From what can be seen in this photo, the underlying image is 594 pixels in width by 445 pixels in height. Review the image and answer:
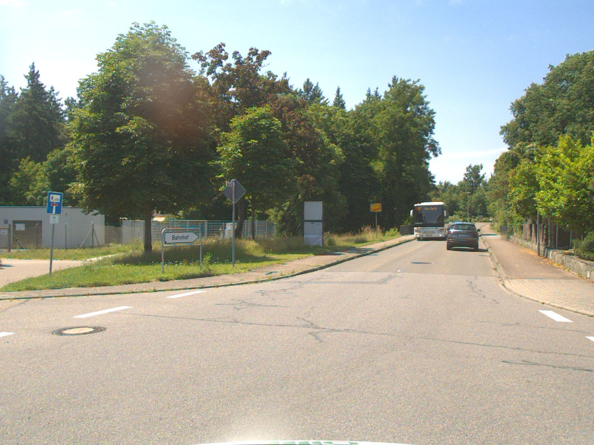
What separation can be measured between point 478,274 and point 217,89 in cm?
2152

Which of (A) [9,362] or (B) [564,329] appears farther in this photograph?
(B) [564,329]

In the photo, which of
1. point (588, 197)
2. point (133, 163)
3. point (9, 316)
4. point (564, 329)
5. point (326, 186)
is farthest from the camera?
point (326, 186)

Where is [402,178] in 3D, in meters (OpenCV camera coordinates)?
(12.90, -5.12, 73.31)

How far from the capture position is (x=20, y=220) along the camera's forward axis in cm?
5651

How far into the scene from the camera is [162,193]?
965 inches

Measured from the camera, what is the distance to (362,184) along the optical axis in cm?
7644

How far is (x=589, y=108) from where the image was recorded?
78.0 meters

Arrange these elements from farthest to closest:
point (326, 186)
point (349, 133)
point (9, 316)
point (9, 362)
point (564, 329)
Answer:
point (349, 133)
point (326, 186)
point (9, 316)
point (564, 329)
point (9, 362)

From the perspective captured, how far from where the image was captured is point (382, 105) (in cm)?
7278

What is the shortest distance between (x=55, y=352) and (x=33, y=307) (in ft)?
14.5

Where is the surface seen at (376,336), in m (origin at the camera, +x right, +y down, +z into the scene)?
(1.07, 1.47, 8.15)

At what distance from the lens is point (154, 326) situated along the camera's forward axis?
894 centimetres

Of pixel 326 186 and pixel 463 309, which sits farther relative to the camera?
pixel 326 186

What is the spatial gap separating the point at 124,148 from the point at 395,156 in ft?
178

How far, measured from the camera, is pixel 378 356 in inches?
272

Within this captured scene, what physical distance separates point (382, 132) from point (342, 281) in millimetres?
56648

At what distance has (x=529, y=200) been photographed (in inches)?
1061

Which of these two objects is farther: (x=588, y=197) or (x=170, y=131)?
(x=170, y=131)

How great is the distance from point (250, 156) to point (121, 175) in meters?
8.01

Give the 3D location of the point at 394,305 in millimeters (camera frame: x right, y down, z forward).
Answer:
(1845, 1504, 11451)

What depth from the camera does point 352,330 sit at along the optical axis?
8.61 metres

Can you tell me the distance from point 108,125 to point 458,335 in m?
19.0
